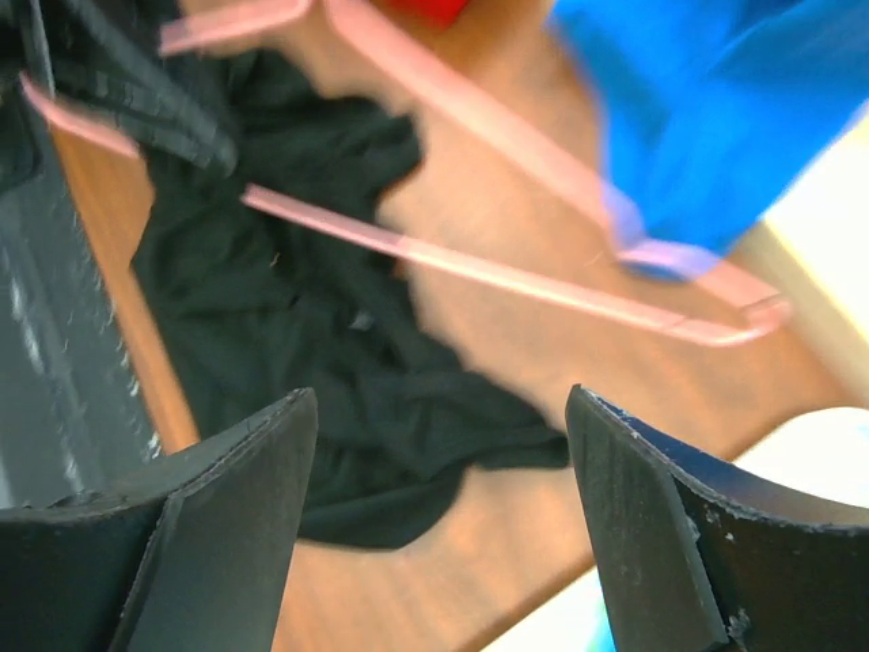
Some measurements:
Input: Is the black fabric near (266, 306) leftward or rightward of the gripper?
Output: Left
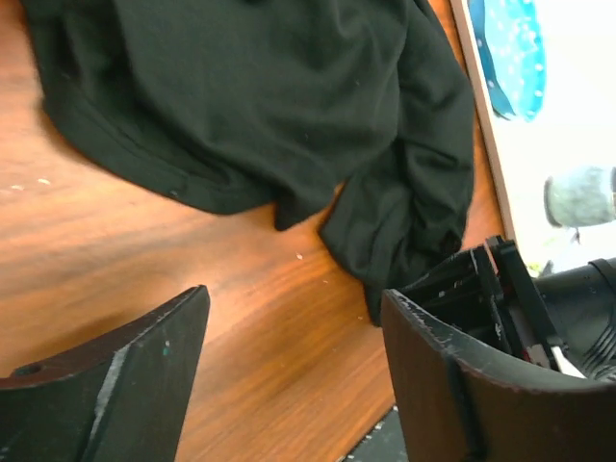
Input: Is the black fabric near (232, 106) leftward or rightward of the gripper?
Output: Left
